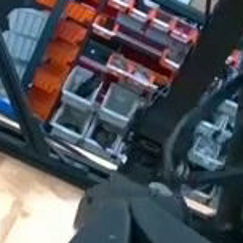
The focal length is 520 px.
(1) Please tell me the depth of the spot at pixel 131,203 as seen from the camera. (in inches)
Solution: 4.0 in.
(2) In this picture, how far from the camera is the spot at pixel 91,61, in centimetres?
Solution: 245.4 cm.
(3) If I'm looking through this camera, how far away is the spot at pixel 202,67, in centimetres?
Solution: 61.3 cm.
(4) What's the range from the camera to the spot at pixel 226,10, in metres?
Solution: 0.565 m.
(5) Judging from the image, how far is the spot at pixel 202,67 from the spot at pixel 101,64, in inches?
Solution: 72.1 in.
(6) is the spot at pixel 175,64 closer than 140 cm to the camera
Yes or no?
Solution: No.
